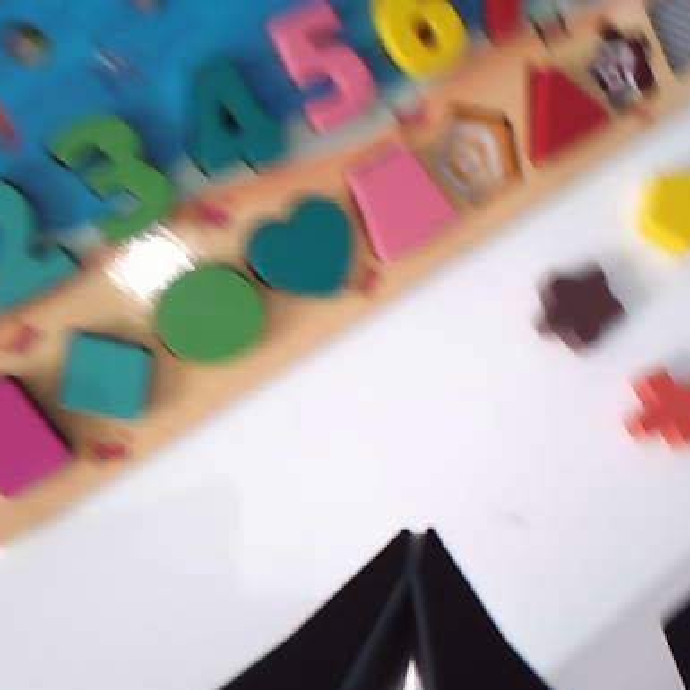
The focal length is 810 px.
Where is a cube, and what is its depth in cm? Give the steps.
Pixel: (108, 368)
Opposite edges: (100, 415), (113, 339)
Size in the image = √((113 − 100)² + (415 − 339)²) = 77 px
Real size ≈ 3.0 cm
Depth = focal length × real size ÷ size in the image = 810 × 3.0 ÷ 77 = 31.6 cm
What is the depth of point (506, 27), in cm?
37.6
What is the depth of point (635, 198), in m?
0.403
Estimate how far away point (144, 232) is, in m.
0.320
